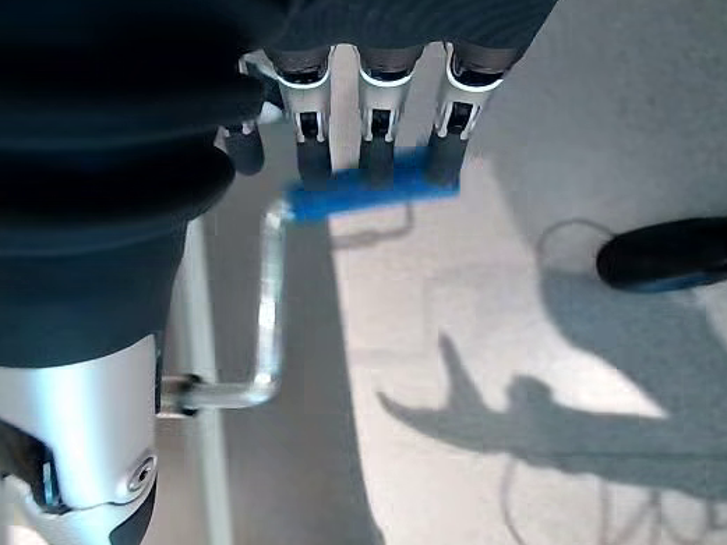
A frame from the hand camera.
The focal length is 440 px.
Question: If I'm looking through this camera, how far away is the spot at pixel <470, 236>? Use a full sentence.
Answer: From the lens, the spot at pixel <470, 236> is about 21.6 inches away.

Question: distance from camera to the spot at pixel <571, 425>? Use a full sentence.
Answer: Along the camera's viewing axis, the spot at pixel <571, 425> is 20.6 inches out.

Question: How far away does the spot at pixel <396, 324> sit from the point where this was shot? Use a full sentence.
Answer: The image puts the spot at pixel <396, 324> at a depth of 22.5 inches.

Question: What is the distance between the camera and the spot at pixel <529, 148>? Use a full sentence.
Answer: The spot at pixel <529, 148> sits 20.9 inches from the camera.

Question: camera to the spot at pixel <620, 469> distance pls
Use a full sentence.
Answer: Looking through the camera, the spot at pixel <620, 469> is about 20.0 inches away.

Question: distance camera the spot at pixel <724, 407>
Use a full sentence.
Answer: In this image, the depth of the spot at pixel <724, 407> is roughly 18.9 inches.

Question: The spot at pixel <581, 361> — depth? Use a full sentence.
Answer: The camera is separated from the spot at pixel <581, 361> by 20.5 inches.

